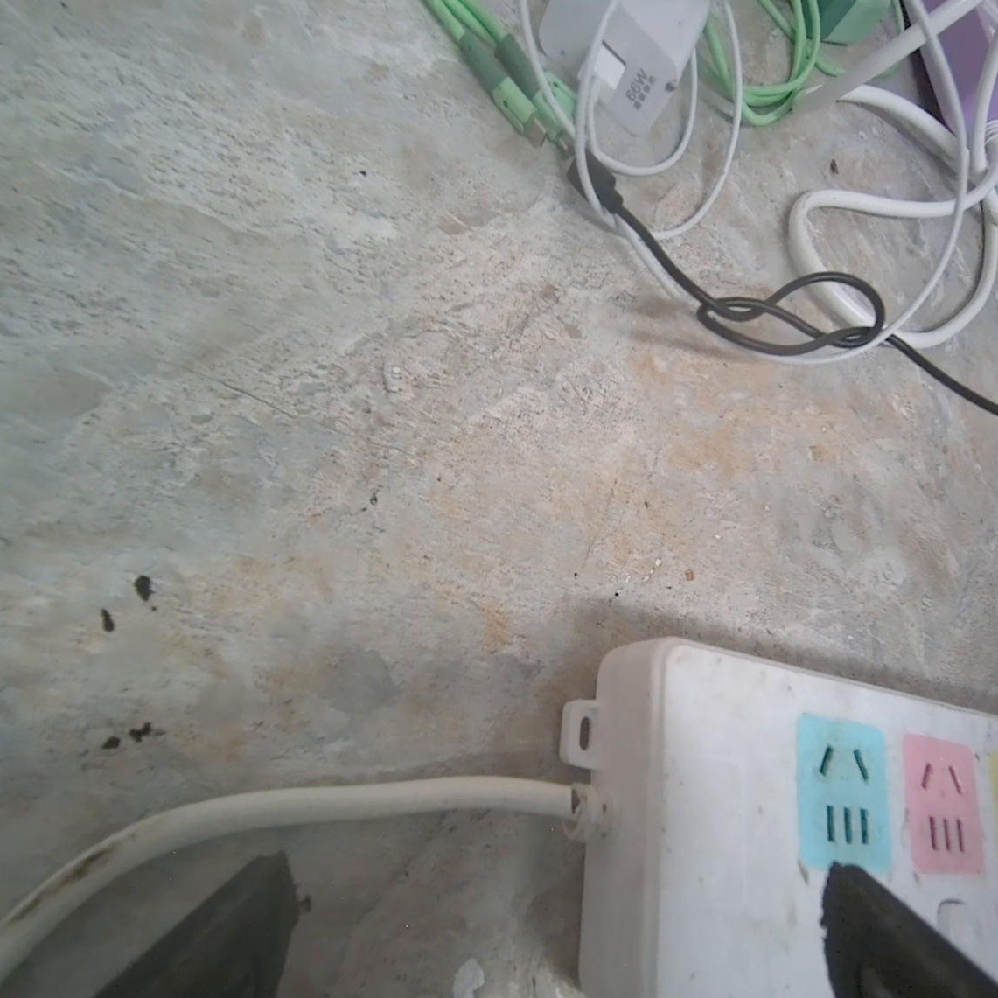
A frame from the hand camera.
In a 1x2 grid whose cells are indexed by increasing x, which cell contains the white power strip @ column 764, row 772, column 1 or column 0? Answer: Column 1.
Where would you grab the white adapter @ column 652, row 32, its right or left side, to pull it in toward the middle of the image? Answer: Left.
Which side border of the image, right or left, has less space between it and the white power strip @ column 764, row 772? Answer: Right.
